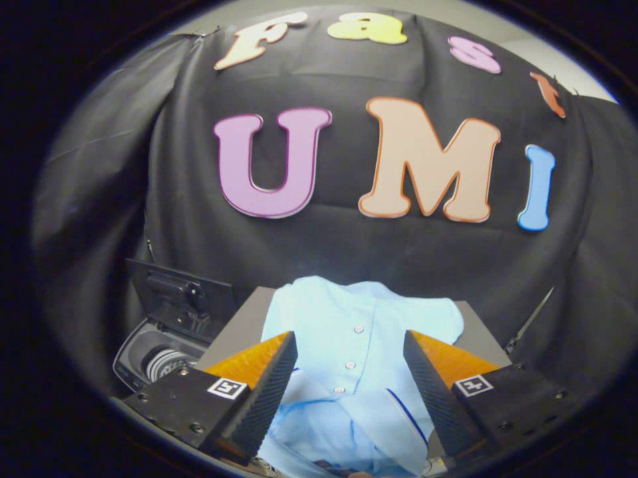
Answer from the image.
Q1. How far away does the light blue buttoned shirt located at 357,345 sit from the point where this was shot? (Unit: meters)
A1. 0.190

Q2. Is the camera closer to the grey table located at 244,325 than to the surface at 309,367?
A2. no

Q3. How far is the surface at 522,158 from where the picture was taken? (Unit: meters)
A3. 0.321

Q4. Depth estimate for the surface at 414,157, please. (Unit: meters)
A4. 0.384

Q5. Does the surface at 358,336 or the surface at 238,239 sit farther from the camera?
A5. surface at 238,239

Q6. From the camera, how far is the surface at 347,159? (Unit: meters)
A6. 0.415

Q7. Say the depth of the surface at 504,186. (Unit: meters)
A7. 0.361

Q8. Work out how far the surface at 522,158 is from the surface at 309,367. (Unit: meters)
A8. 0.649

